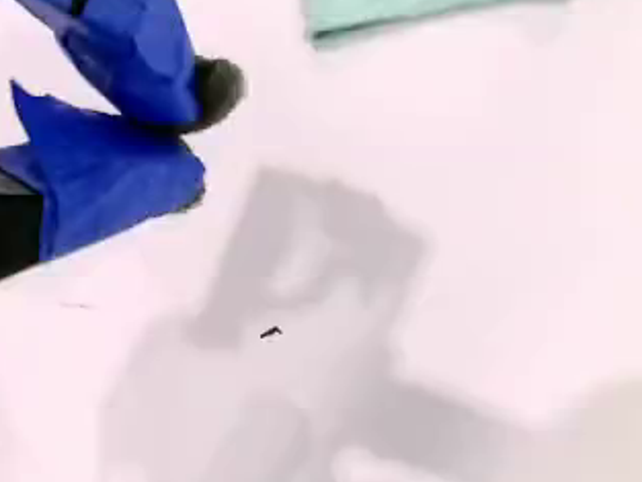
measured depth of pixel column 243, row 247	191 millimeters
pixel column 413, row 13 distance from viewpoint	167 millimeters
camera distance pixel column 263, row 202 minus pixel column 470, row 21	25 millimeters
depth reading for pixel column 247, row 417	188 millimeters
